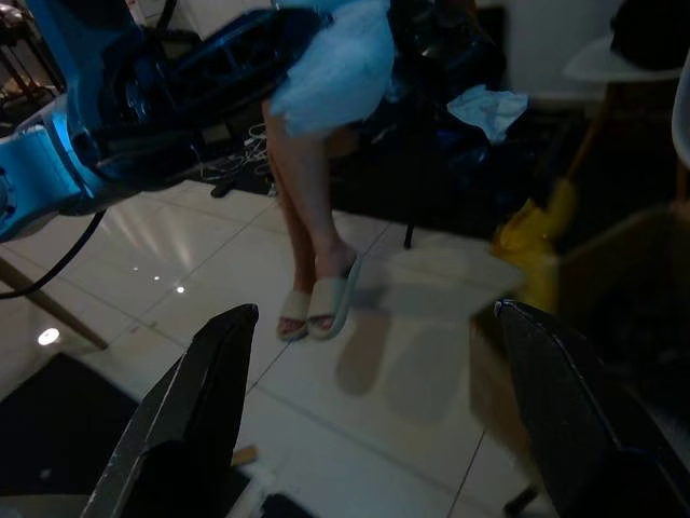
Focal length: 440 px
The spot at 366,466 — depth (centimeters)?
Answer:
83.2cm.
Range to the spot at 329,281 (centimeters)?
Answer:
93.2cm.
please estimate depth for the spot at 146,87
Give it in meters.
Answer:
0.175m.
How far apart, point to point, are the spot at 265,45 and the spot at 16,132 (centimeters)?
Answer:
15.1cm.
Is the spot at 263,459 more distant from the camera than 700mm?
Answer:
Yes.
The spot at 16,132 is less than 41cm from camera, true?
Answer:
Yes.
